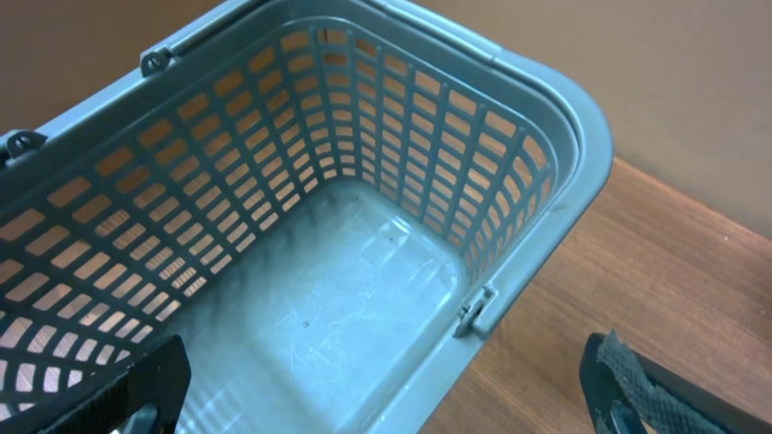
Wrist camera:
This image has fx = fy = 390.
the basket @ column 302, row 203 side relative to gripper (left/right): left
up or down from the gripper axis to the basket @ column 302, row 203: down
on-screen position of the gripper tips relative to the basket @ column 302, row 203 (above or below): below
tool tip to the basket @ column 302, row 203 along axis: 38.5 cm
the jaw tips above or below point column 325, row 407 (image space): above
